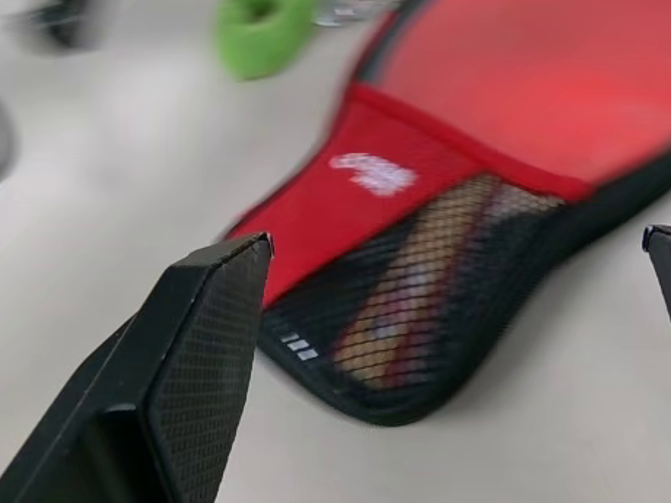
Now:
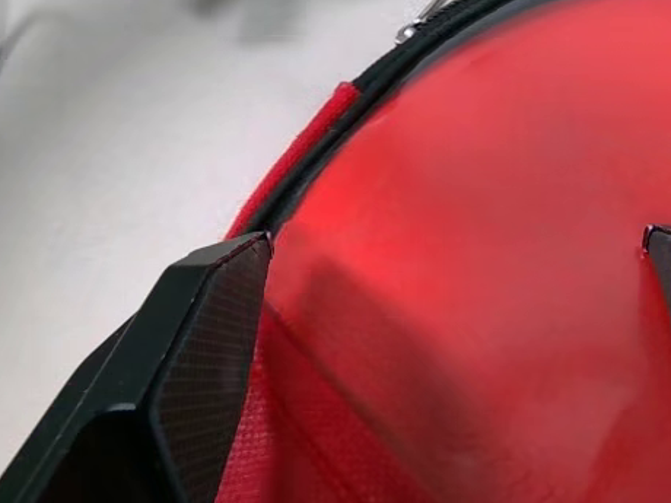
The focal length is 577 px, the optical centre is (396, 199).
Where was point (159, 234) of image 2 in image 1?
[63, 254]
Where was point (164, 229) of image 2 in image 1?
[65, 252]
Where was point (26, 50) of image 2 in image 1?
out of view
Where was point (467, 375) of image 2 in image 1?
hidden
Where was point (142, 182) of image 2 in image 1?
[49, 230]
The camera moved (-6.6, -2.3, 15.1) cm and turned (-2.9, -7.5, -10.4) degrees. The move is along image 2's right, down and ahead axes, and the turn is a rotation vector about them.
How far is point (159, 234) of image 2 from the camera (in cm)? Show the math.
Match in image 1: (63, 254)
Lens distortion: small
Without the rotation = (63, 254) rotated by (2.9, 7.5, 10.4) degrees = (156, 172)
Shift in y = 172 - 234 = -62 px
Pixels from centre = 172 - 199 = -27 px
Depth = (focal length · move down - pixels from centre · move ahead) / shift = (577 · (-2.3) - (-27) · 15.1) / (-62) = (-1327.1 - (-407.7)) / (-62) = -919.4 / (-62) = 14.8 cm
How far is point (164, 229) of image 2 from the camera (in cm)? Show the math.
Match in image 1: (65, 252)
Lens distortion: small
Without the rotation = (65, 252) rotated by (2.9, 7.5, 10.4) degrees = (158, 170)
Shift in y = 170 - 229 = -59 px
Pixels from centre = 170 - 199 = -29 px
Depth = (focal length · move down - pixels from centre · move ahead) / shift = (577 · (-2.3) - (-29) · 15.1) / (-59) = (-1327.1 - (-437.9)) / (-59) = -889.2 / (-59) = 15.1 cm
